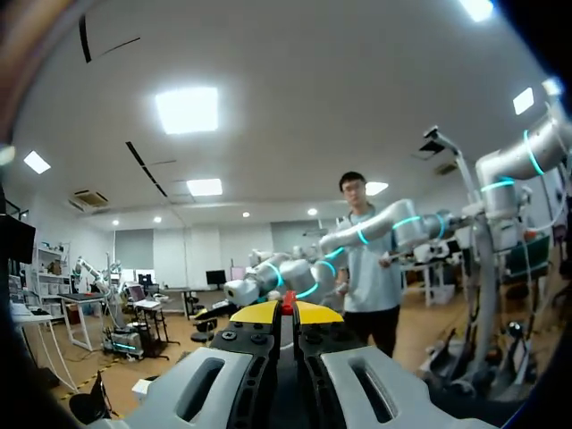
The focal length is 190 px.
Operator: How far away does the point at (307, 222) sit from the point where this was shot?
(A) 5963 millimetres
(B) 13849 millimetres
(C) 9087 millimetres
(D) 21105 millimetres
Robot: A
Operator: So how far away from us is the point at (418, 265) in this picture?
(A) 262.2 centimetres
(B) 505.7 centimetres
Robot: A
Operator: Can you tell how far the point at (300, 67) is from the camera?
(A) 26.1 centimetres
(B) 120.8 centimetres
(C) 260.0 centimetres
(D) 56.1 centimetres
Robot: B
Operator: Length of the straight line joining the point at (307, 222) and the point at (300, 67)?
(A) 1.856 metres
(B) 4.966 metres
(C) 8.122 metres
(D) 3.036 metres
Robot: B
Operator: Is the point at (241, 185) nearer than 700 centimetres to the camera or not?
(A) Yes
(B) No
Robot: A
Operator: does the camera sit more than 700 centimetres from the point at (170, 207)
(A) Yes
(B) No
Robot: B
